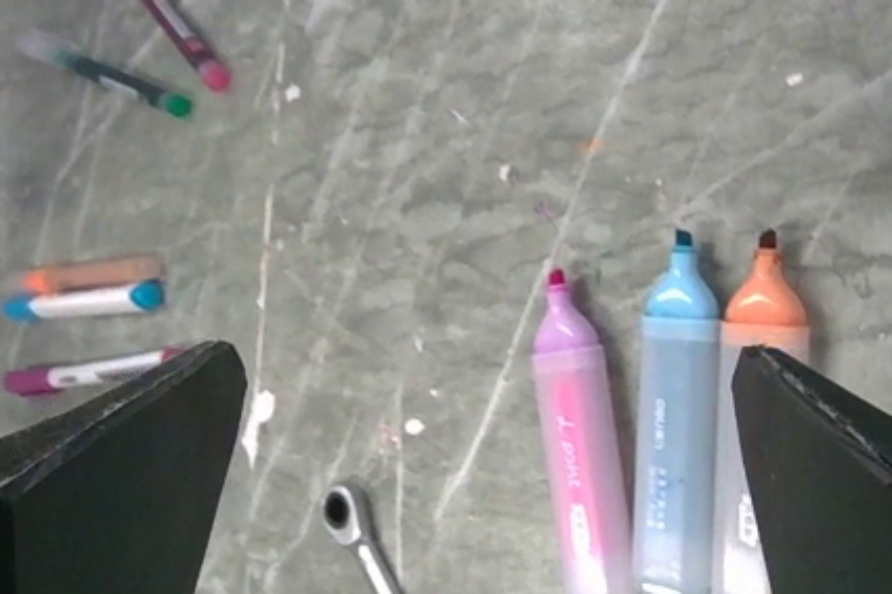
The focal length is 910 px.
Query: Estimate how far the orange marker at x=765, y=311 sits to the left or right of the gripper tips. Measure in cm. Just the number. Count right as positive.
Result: 6.9
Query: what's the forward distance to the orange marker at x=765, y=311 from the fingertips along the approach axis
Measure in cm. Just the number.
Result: 6.0
